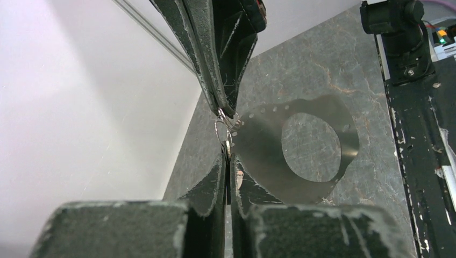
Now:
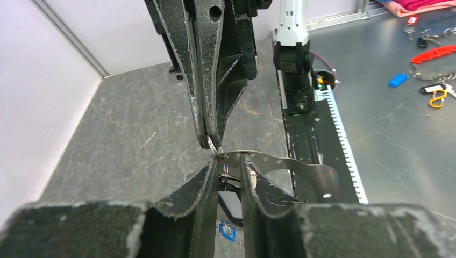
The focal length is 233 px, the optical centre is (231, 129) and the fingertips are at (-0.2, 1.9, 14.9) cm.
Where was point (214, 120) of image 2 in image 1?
[222, 93]
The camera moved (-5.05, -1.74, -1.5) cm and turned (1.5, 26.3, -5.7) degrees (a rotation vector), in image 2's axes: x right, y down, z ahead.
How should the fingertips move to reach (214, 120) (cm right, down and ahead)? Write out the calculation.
Same point in image 1: (222, 93)
Lens distortion: small
Without the rotation = (222, 93) rotated by (-1.5, -26.3, 5.7) degrees = (109, 88)
Disparity in x = 109 − 214 = -105 px
Pixels from centre = 109 − 231 = -122 px
Depth = (focal length × move right − pixels from centre × move ahead) / disparity = (233 × (-5.05) − (-122) × (-1.5)) / (-105) = (-1176.65 − 183) / (-105) = -1359.65 / (-105) = 12.9 cm
Right of the camera = (x − centre x) × depth / focal length = (214 − 231) × 12.9 / 233 = -0.9 cm
Down from the camera = (y − centre y) × depth / focal length = (120 − 129) × 12.9 / 233 = -0.5 cm
From the fingertips = (right, down, depth) − fingertips = (-0.9, -0.5, 12.9) − (-0.2, 1.9, 14.9) = (-0.7, -2.4, -2.0) cm
Is that point where the fingertips would close? no
